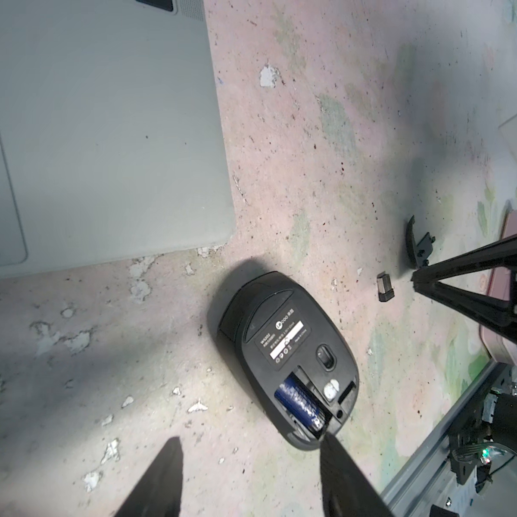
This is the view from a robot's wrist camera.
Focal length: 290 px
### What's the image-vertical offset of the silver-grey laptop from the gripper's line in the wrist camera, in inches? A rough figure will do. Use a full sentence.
In the eye-in-hand camera, the up/down gap between the gripper's aim and the silver-grey laptop is 3 inches up.

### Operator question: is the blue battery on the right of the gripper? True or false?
True

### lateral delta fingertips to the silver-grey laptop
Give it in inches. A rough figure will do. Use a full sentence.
I need to move sideways to line up with the silver-grey laptop, and the move is 3 inches to the left.

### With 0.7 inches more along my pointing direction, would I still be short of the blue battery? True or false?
True

